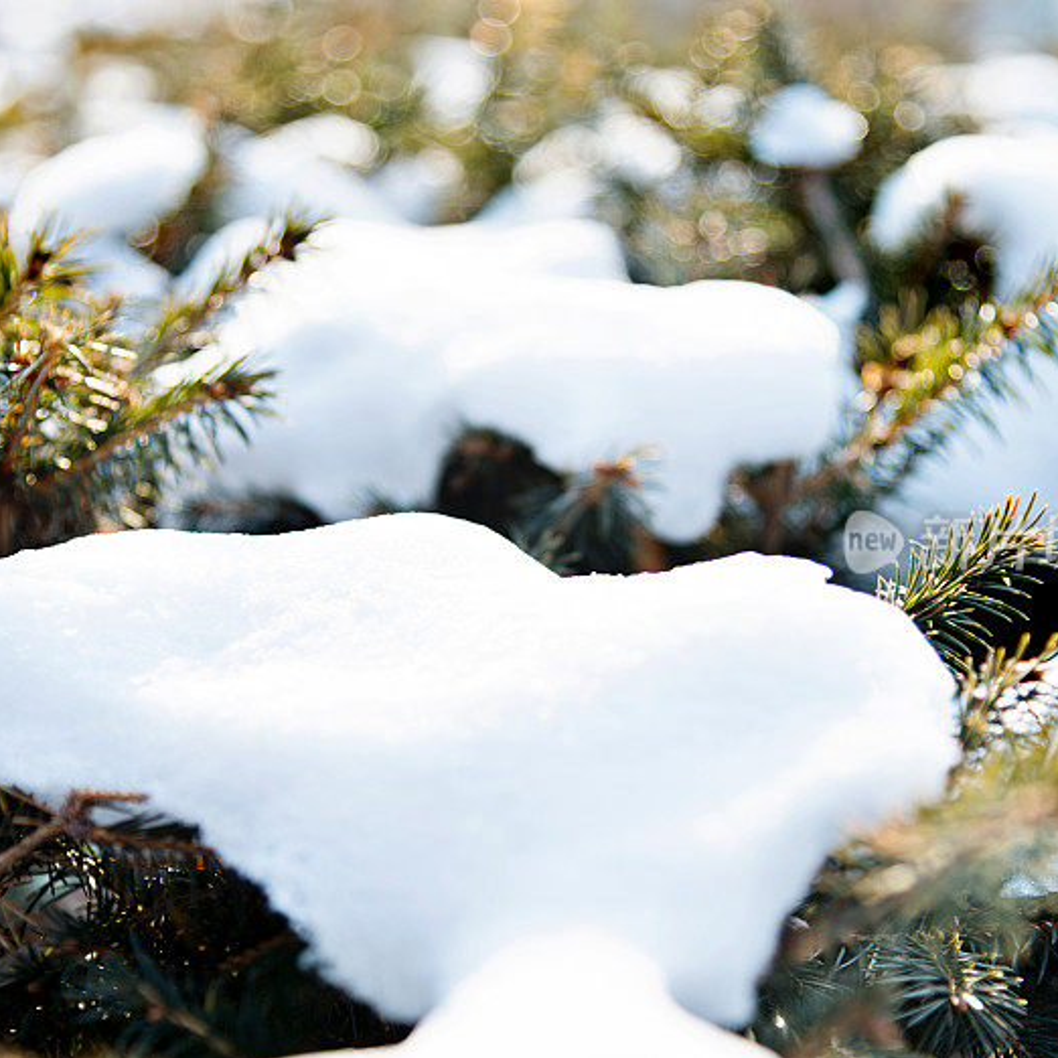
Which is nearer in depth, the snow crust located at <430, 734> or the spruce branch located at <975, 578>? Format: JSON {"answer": "snow crust"}
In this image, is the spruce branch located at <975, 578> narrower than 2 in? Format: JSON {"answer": true}
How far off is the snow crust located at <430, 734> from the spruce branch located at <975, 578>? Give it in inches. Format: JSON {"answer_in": 5.7}
